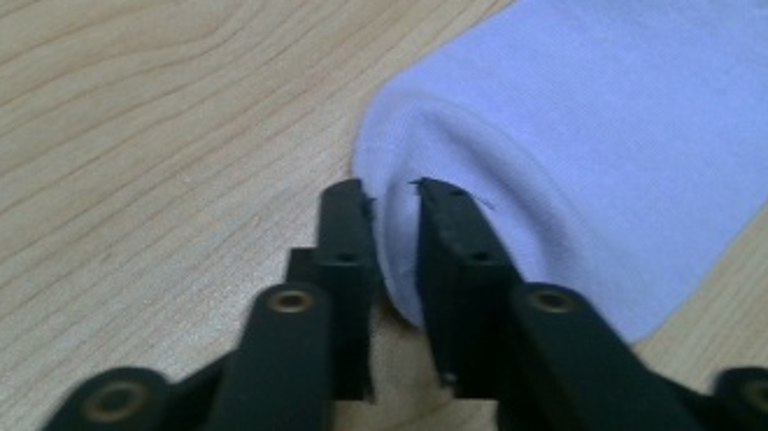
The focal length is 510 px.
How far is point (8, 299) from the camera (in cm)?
10.3
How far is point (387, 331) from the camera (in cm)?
10.0
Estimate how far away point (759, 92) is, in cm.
13.8
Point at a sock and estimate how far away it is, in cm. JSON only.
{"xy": [620, 110], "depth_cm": 13.2}
